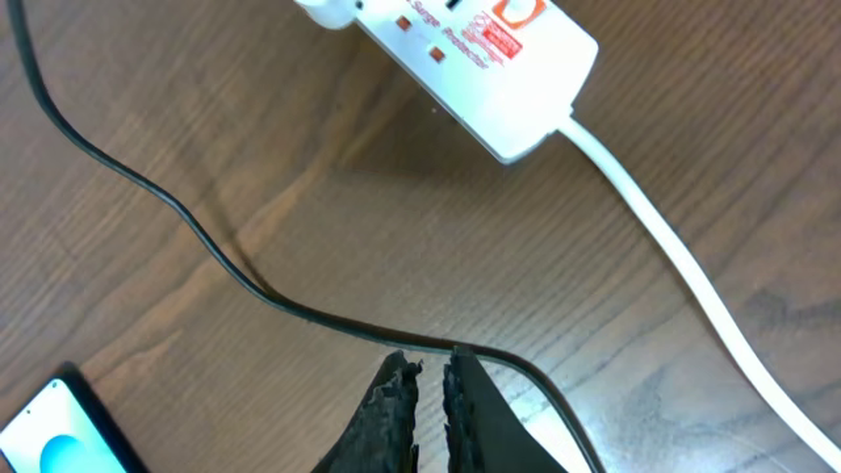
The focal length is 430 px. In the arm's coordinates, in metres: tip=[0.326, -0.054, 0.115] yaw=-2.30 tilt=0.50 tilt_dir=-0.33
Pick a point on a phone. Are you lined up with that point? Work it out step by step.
Phone: at (62, 438)
Where the gripper would land: (468, 311)
Gap right in the picture: about -0.246 m
Gap up in the picture: about -0.087 m
Picture right, in the arm's axes = (cos(yaw), sin(yaw)) = (cos(-2.30), sin(-2.30)) = (-0.666, -0.746)
Picture up, in the arm's axes = (-sin(yaw), cos(yaw)) = (0.746, -0.666)
Move = gap right * picture right + gap up * picture up = -0.246 * (-0.666, -0.746) + (-0.087) * (0.746, -0.666) = (0.099, 0.241) m
Target = tip + move = (0.326, -0.054) + (0.099, 0.241) = (0.425, 0.187) m
Distance to move = sqrt(0.099^2 + 0.241^2) = 0.261 m
Lined up (within 0.02 m)? 0.261 >= 0.02, so no
